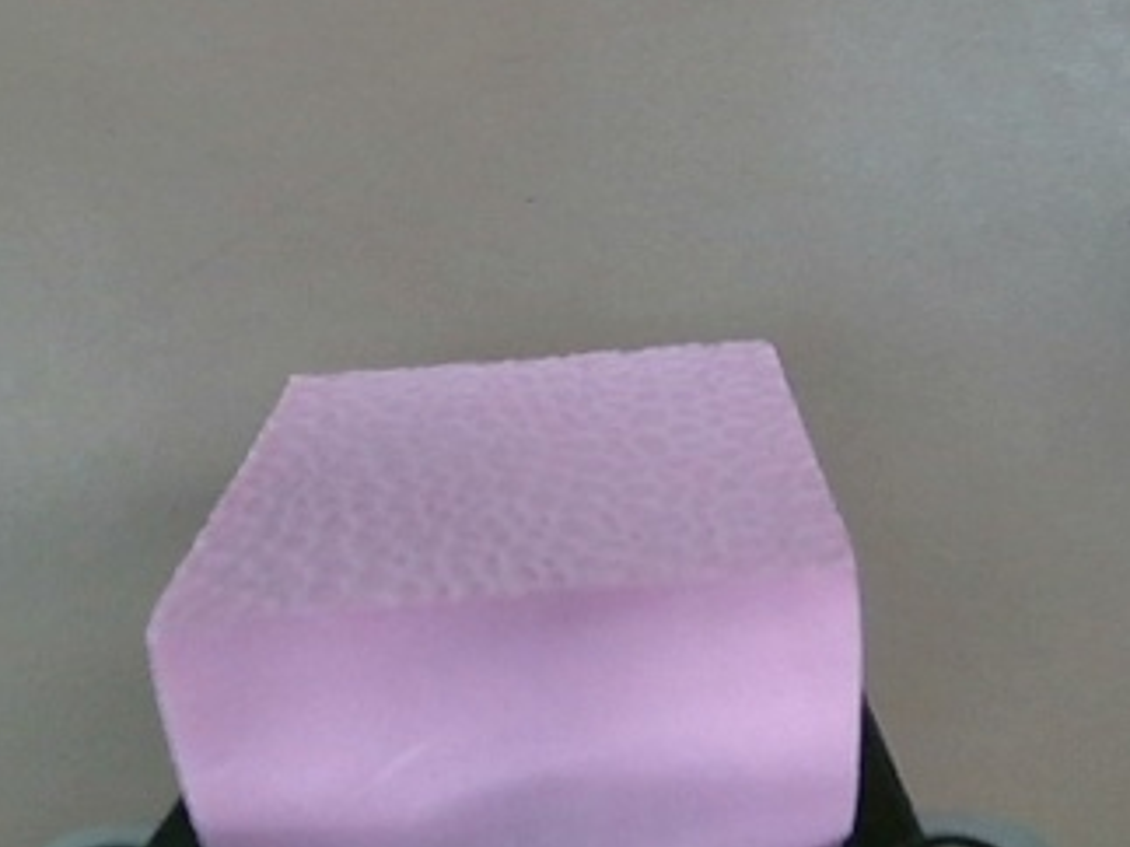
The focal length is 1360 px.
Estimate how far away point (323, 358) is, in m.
0.385
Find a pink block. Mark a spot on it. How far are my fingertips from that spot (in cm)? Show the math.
Where the fingertips would meet: at (563, 729), depth ~ 16.4 cm
Pink block: at (509, 631), depth ~ 10.7 cm
Forward = object depth - fingertip depth = 10.7 - 16.4 = -5.7 cm
Right of the fingertips ~ -0.1 cm
Down from the fingertips ~ -2.8 cm
Total distance = sqrt(forward**2 + right**2 + down**2) = sqrt((-5.7)**2 + (-0.1)**2 + (-2.8)**2) = 6.4 cm
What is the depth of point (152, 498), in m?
0.390
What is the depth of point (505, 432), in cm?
13.9
